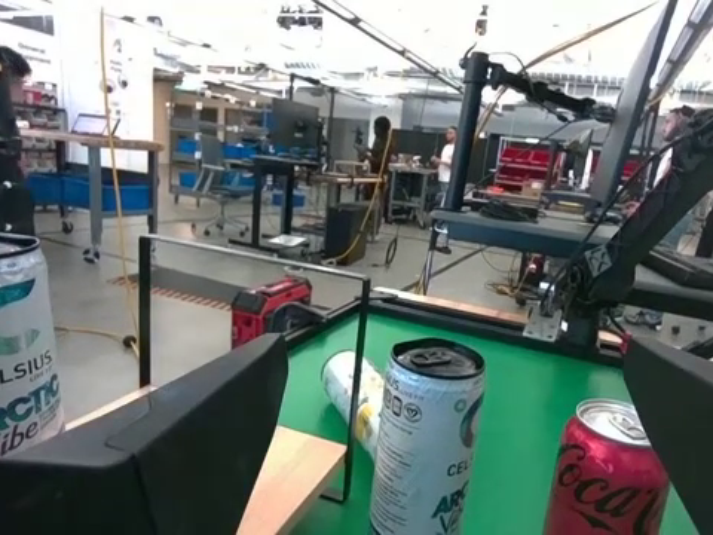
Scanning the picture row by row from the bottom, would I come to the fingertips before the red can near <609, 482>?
no

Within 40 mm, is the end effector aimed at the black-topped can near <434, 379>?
no

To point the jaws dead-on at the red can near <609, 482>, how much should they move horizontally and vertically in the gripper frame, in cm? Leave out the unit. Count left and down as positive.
(-10, 14)

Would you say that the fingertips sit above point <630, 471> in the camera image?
yes

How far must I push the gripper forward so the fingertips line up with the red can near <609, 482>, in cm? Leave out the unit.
11

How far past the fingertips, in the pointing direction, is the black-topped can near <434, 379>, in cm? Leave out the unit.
12

